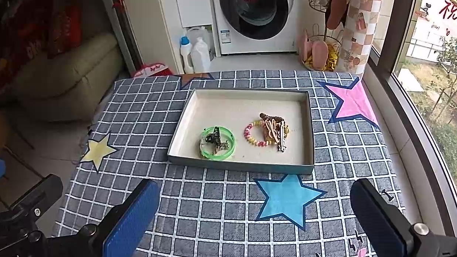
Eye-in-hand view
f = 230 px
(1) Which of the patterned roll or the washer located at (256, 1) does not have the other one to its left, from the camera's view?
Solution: the washer
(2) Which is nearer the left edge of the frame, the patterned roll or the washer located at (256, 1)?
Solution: the washer
